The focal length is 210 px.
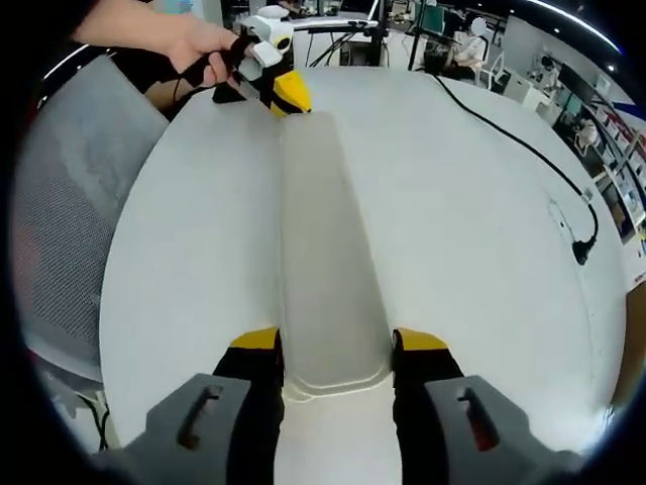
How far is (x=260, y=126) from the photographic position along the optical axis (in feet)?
0.792

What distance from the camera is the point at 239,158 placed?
210 mm

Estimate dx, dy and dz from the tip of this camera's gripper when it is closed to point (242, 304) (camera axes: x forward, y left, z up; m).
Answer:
(0.007, 0.075, 0.008)

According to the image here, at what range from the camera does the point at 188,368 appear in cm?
10.6

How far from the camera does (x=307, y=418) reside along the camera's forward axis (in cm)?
9.7

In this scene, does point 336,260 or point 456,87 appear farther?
point 456,87

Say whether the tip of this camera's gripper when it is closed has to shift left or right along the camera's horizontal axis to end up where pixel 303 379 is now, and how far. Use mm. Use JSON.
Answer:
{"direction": "left", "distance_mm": 25}

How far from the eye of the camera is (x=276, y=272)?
5.78 inches

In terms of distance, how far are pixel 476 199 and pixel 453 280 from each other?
101 mm

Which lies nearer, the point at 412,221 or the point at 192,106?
the point at 412,221

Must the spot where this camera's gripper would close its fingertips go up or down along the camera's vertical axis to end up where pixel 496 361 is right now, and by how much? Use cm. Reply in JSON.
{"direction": "down", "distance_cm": 4.1}

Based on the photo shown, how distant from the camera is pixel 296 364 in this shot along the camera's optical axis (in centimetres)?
8.2

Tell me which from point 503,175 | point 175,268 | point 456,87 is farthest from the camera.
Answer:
point 456,87

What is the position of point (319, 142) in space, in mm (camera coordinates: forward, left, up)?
(166, 12, 78)

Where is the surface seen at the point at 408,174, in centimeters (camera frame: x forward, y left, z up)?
(19.7, -7.4, 6.2)

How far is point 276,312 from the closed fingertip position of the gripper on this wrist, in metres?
0.050

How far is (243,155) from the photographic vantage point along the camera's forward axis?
0.697 feet

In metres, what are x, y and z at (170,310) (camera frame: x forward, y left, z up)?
(0.127, 0.131, -0.059)

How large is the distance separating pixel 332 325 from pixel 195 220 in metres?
0.159

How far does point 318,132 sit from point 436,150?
0.476 feet

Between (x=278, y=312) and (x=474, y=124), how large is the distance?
0.397m

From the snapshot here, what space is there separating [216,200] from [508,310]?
282 millimetres

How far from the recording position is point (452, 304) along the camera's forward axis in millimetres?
134

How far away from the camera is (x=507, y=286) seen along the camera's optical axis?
139 millimetres

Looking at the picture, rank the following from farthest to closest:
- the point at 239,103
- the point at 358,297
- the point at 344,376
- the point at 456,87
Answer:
the point at 456,87, the point at 239,103, the point at 358,297, the point at 344,376

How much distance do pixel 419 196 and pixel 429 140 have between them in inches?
4.10

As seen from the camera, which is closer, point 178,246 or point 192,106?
point 178,246
